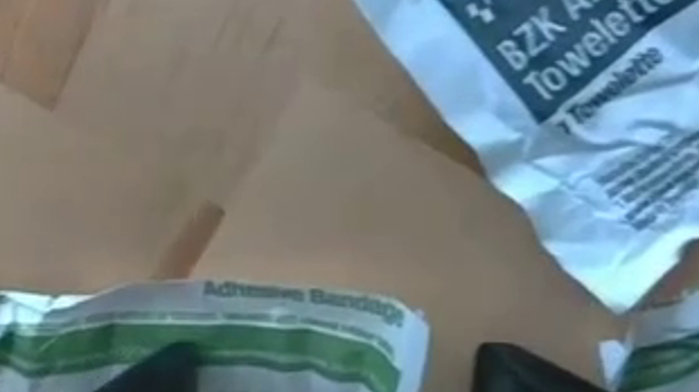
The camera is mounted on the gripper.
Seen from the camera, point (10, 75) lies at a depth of 9.1 centimetres.
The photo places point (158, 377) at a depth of 8.5 centimetres.
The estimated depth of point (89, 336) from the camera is 10.0 centimetres.
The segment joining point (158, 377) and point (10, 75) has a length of 4.3 centimetres.
